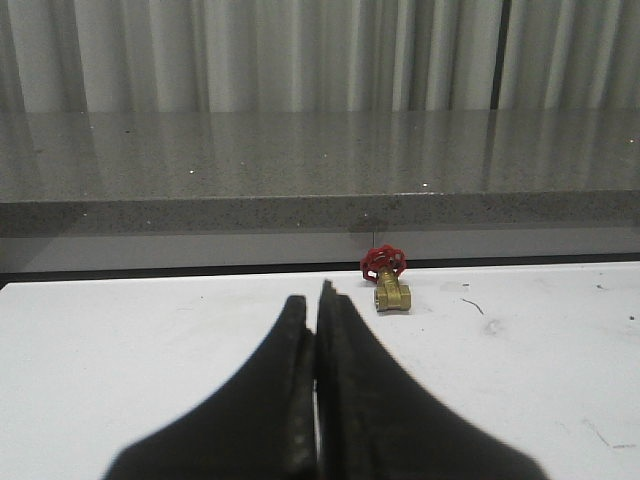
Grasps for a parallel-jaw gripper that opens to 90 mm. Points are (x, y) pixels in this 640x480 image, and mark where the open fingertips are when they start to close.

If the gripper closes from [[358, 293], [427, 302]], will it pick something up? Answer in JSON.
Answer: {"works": true}

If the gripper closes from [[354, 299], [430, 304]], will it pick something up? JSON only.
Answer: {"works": true}

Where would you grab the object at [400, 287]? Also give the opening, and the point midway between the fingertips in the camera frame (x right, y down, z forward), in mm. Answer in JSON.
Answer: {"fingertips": [[355, 293], [425, 293]], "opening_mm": 74, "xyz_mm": [74, 81, 522]}

